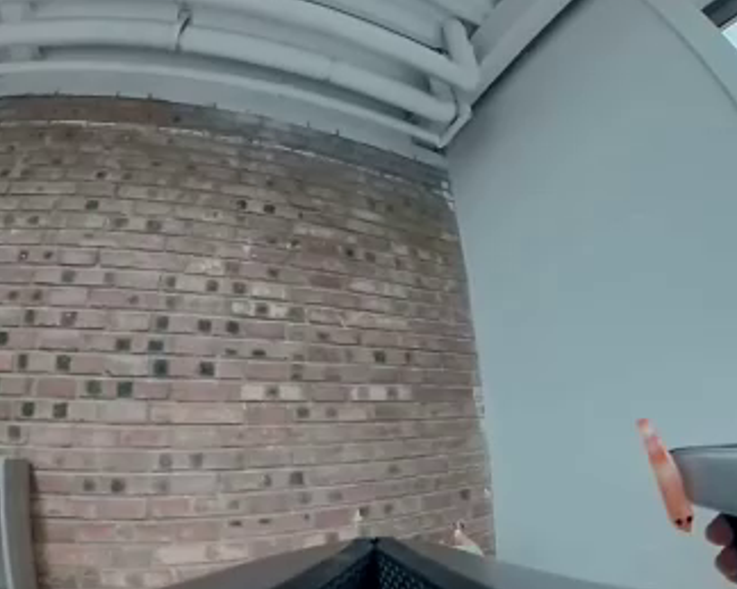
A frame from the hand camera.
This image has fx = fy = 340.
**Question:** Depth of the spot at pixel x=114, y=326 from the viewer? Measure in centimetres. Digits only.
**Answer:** 75.6

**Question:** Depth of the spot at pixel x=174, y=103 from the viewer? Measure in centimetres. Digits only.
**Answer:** 111.1

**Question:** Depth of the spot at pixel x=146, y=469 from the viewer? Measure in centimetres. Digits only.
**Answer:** 65.3

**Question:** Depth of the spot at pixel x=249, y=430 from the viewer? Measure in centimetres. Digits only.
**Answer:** 80.0

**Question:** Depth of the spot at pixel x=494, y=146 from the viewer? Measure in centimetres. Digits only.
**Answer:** 137.9

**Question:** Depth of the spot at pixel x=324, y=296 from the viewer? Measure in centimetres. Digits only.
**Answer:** 106.0

